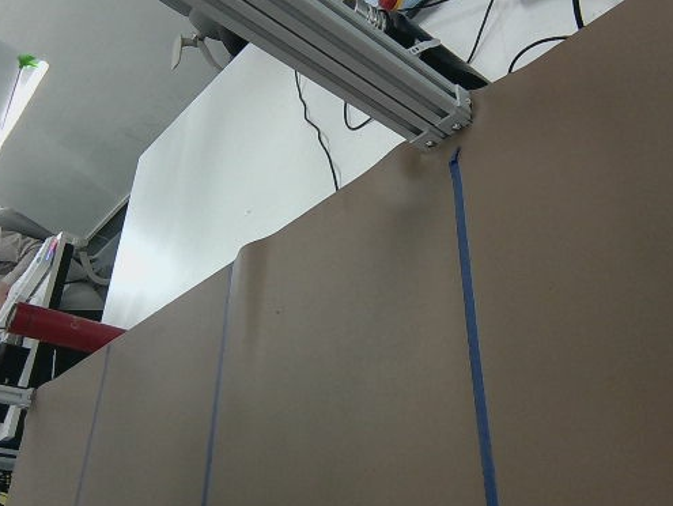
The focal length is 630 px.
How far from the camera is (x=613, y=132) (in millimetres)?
447

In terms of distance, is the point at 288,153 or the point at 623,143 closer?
the point at 623,143

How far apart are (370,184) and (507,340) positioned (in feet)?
0.873

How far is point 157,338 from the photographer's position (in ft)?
3.233

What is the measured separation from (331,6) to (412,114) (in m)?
0.129

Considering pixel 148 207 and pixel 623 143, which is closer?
pixel 623 143

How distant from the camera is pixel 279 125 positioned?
1150 millimetres

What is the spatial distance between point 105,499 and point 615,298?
810mm

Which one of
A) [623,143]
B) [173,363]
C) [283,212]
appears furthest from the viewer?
[283,212]

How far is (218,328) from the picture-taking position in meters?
0.838

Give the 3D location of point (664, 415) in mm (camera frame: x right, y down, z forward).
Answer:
(191, 95, 358)

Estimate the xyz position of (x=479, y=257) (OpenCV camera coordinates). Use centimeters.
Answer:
(11.8, 0.4, 51.3)

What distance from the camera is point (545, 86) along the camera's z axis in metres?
0.514

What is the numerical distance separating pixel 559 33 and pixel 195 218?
85.7 centimetres

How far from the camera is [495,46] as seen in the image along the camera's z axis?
0.744 metres

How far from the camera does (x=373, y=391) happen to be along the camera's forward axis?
56.3 cm

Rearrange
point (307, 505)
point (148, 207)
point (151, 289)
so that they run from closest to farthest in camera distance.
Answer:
point (307, 505) → point (151, 289) → point (148, 207)

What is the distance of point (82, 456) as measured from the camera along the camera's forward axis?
1061 millimetres

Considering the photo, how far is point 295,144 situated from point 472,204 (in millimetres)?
584

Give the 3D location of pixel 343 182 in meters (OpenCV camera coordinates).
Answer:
(0.010, -0.102, 0.913)

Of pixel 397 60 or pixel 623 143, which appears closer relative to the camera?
pixel 623 143

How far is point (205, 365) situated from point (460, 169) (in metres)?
0.447

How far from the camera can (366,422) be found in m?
0.557
